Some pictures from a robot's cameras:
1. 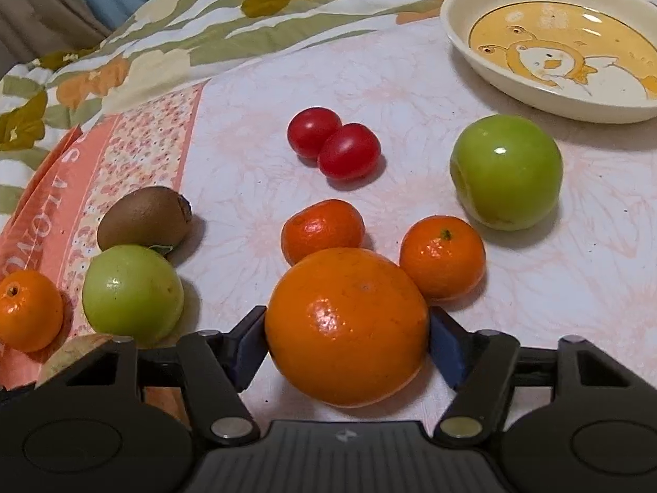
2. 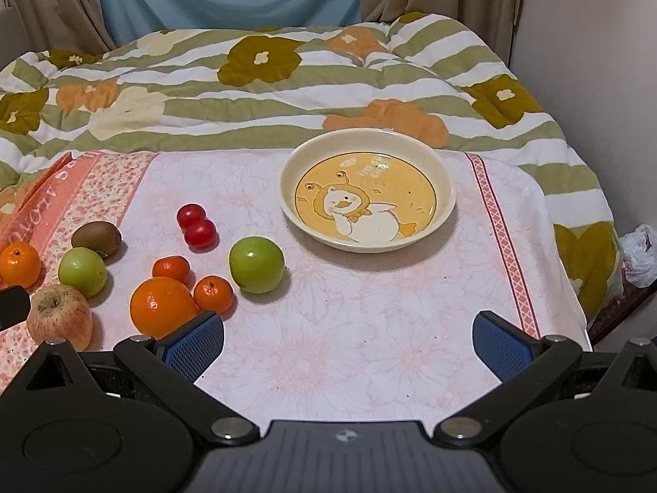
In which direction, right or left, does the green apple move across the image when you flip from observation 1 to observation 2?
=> left
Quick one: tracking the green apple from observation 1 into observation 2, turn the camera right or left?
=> left
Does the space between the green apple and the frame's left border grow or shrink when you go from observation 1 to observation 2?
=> shrink
